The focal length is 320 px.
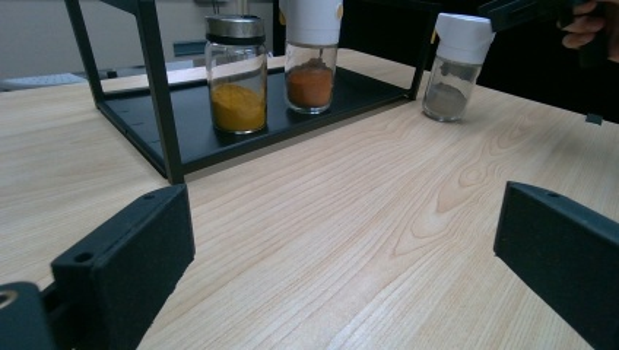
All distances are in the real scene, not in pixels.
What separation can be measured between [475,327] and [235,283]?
0.469ft

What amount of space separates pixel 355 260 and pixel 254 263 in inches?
2.68

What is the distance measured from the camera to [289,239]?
0.750ft

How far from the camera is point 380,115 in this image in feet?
1.491

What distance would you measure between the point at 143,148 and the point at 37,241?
0.117 meters

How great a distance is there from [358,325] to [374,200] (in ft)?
0.405

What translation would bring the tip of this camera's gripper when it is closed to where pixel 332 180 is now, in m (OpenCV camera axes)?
(0.012, -0.003, 0.188)

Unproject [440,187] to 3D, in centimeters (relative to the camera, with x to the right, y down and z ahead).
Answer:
(12.7, 1.1, 30.7)

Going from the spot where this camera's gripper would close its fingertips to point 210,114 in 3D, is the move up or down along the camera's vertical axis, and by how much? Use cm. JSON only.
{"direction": "up", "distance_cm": 7.5}

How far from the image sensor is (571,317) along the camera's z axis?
0.235 ft

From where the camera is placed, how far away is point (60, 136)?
32.2cm

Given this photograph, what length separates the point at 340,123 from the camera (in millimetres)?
421

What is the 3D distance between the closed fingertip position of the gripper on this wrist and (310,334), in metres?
0.096

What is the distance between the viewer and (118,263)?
2.37 inches

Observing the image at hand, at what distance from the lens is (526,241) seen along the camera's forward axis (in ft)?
0.272

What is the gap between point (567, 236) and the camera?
0.071m

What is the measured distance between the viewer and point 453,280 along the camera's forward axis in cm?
21.0

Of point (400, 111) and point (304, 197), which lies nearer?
point (304, 197)

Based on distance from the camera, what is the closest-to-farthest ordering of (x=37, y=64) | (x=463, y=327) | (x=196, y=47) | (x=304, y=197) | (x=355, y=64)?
(x=463, y=327) < (x=304, y=197) < (x=355, y=64) < (x=37, y=64) < (x=196, y=47)

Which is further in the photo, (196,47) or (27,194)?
(196,47)

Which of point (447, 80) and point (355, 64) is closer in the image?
point (447, 80)

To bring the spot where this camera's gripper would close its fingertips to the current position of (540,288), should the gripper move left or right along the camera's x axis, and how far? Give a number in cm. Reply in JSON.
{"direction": "right", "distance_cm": 4.9}

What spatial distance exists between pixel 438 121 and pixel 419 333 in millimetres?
349

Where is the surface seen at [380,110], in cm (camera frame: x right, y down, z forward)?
(10.7, -9.9, 48.0)

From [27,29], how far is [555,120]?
5.599 ft

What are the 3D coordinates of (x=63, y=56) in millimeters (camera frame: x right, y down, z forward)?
(-1032, -502, 1319)

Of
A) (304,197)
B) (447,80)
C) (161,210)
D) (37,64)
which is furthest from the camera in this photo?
(37,64)
